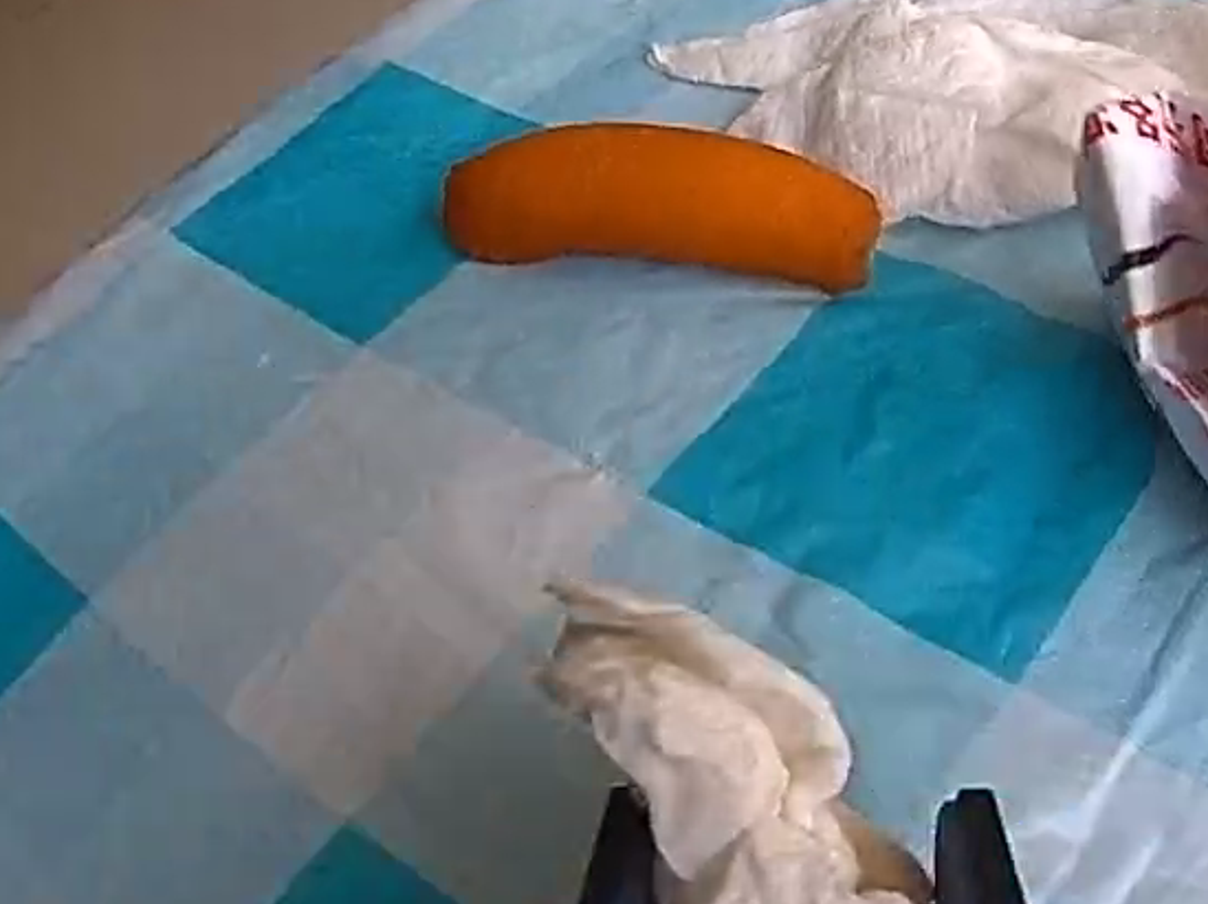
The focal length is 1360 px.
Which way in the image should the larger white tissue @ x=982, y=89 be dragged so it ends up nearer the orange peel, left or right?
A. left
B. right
A
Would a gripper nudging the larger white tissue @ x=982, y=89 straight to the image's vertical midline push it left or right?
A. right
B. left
B
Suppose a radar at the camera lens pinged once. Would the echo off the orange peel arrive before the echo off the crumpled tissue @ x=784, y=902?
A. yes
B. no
B
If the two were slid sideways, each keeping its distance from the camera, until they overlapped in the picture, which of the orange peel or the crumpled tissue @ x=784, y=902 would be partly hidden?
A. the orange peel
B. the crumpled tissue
A
